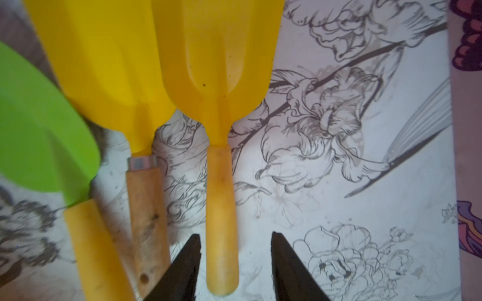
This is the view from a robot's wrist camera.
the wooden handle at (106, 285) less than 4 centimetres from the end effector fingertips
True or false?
false
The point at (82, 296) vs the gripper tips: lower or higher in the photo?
lower
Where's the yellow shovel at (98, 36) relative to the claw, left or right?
left
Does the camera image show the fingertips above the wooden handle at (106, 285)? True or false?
true
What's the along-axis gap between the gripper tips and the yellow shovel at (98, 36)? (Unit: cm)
5.3 centimetres
